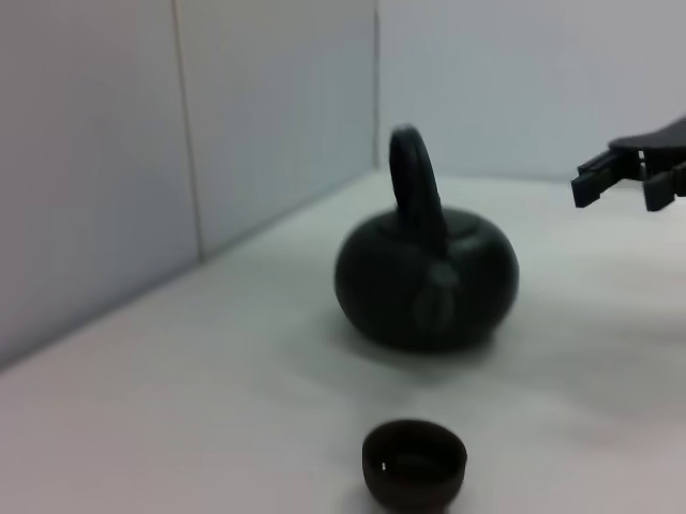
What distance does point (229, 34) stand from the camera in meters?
0.618

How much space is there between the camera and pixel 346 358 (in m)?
0.459

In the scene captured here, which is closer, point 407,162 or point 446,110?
point 407,162

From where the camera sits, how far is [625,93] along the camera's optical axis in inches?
31.08

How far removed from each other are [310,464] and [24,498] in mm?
148

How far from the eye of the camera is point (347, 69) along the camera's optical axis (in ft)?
2.736

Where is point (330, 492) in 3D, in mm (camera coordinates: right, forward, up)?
(-3, 337, -119)

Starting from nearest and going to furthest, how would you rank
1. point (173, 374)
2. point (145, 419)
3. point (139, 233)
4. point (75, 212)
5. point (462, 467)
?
point (462, 467) → point (145, 419) → point (173, 374) → point (75, 212) → point (139, 233)

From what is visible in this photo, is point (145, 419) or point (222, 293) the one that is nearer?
point (145, 419)

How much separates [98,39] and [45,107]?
70 mm

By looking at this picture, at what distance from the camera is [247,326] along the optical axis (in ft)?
1.679

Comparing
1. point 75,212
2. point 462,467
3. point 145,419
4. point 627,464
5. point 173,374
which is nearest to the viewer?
point 462,467

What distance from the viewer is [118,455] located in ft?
1.214

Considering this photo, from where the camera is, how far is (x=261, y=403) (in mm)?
412

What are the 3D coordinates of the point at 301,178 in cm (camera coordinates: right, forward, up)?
(-4.1, 78.0, 9.8)

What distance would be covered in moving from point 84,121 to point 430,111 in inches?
20.87

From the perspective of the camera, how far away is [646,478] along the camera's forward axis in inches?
13.33

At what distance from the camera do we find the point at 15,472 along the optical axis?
35.9cm

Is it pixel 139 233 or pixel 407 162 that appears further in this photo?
pixel 139 233

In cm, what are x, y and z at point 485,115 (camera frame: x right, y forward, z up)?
(19.8, 87.1, 19.3)

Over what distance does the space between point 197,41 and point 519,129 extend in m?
0.457

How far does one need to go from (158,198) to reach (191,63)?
0.404 feet

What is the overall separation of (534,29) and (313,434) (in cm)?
62.9
